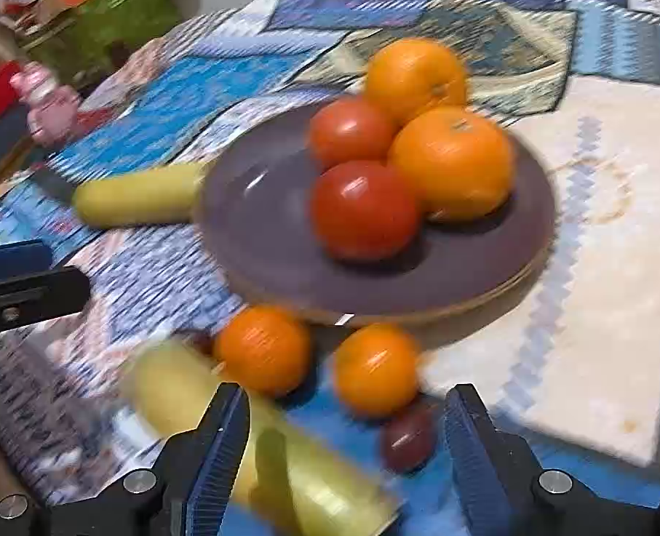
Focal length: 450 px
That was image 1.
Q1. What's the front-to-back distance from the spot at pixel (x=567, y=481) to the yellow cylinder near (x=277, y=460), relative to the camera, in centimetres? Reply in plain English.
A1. The yellow cylinder near (x=277, y=460) is farther from the camera than the spot at pixel (x=567, y=481) by 6.3 centimetres.

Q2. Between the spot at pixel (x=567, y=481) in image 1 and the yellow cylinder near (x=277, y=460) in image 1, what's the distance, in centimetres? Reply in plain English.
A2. The spot at pixel (x=567, y=481) in image 1 and the yellow cylinder near (x=277, y=460) in image 1 are 9.0 centimetres apart.

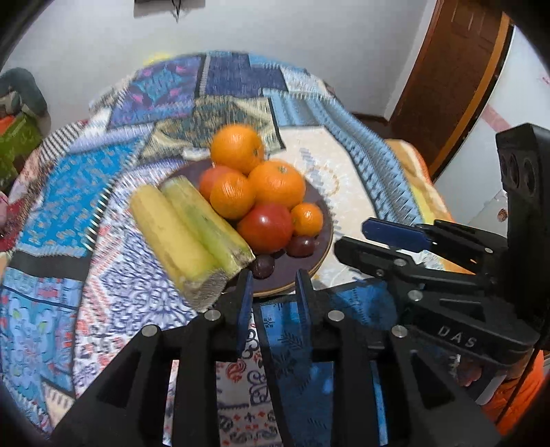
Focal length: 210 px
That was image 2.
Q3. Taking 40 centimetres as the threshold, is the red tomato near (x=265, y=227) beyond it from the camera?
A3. No

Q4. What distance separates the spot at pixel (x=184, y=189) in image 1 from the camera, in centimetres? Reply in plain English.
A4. Looking through the camera, the spot at pixel (x=184, y=189) in image 1 is about 25.4 centimetres away.

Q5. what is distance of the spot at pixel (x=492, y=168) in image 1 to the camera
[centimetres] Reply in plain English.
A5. Relative to the camera, the spot at pixel (x=492, y=168) in image 1 sits at a depth of 19.9 centimetres.

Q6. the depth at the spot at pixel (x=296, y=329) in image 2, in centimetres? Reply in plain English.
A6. The range from the camera to the spot at pixel (x=296, y=329) in image 2 is 15.4 centimetres.

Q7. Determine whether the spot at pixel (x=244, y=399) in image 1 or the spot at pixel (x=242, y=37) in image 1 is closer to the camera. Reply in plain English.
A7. Between the spot at pixel (x=244, y=399) in image 1 and the spot at pixel (x=242, y=37) in image 1, the one that comes first in depth is the spot at pixel (x=244, y=399) in image 1.

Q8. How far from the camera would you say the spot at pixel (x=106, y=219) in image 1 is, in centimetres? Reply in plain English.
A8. The spot at pixel (x=106, y=219) in image 1 appears at a camera distance of 27.2 centimetres.

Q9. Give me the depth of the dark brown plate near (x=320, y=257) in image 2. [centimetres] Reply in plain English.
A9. Relative to the camera, the dark brown plate near (x=320, y=257) in image 2 sits at a depth of 18.7 centimetres.

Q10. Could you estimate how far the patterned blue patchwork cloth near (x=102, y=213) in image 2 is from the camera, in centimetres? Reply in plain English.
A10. The patterned blue patchwork cloth near (x=102, y=213) in image 2 is at a depth of 18.3 centimetres.

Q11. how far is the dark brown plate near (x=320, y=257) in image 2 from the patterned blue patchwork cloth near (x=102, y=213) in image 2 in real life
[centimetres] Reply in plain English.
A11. The dark brown plate near (x=320, y=257) in image 2 lies at a distance from the patterned blue patchwork cloth near (x=102, y=213) in image 2 of about 24.3 centimetres.

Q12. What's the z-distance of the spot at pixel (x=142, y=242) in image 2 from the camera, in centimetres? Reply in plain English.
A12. The depth at the spot at pixel (x=142, y=242) in image 2 is 18.1 centimetres.

